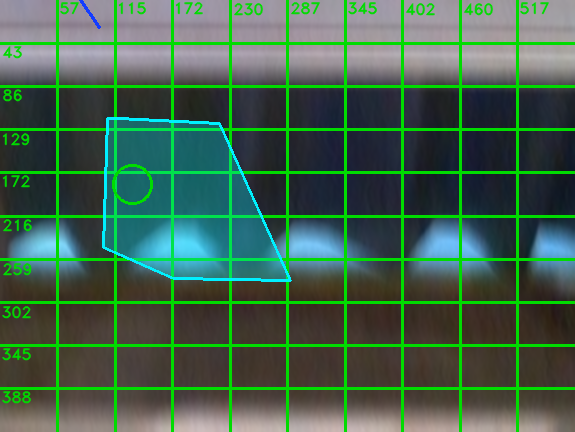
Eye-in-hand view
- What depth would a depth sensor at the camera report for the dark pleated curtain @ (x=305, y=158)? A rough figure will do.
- About 80 centimetres
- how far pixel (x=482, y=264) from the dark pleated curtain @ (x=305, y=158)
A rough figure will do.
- About 23 centimetres
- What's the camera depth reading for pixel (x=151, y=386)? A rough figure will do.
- About 71 centimetres
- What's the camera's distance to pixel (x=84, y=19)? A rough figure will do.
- About 36 centimetres
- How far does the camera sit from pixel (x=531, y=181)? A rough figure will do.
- About 79 centimetres
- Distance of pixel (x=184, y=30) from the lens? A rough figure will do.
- About 37 centimetres
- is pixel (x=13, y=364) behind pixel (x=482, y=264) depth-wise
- Nope
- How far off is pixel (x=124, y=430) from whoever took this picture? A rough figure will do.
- About 66 centimetres
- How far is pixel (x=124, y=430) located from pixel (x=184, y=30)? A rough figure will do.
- About 39 centimetres
